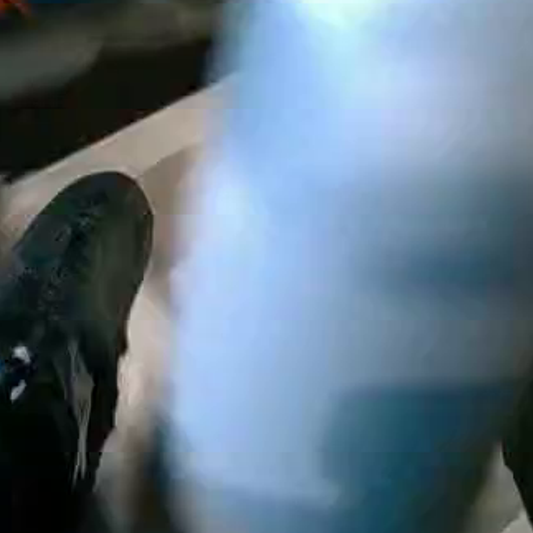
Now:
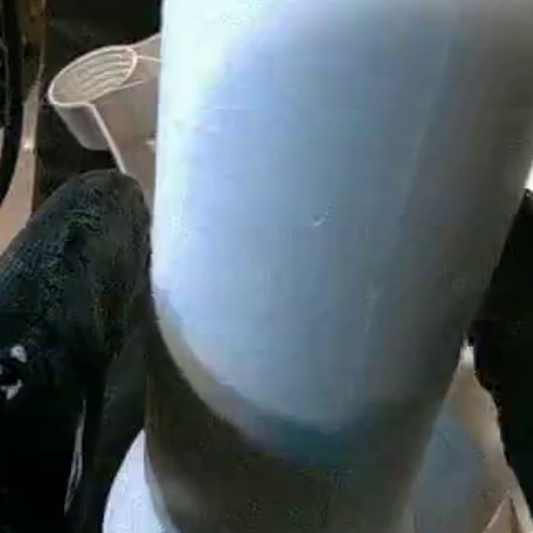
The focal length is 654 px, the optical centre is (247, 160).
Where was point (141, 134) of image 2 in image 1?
hidden
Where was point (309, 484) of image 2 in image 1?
out of view
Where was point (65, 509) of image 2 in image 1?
on the gripper
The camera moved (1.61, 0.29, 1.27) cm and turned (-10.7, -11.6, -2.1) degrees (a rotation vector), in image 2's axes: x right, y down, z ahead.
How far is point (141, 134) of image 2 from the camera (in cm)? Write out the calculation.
Same point in image 1: hidden, so can't triangulate
Depth by eye ≈ 34.2 cm
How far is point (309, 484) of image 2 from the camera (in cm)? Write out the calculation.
Same point in image 1: out of view, so can't triangulate
Depth by eye ≈ 8.0 cm
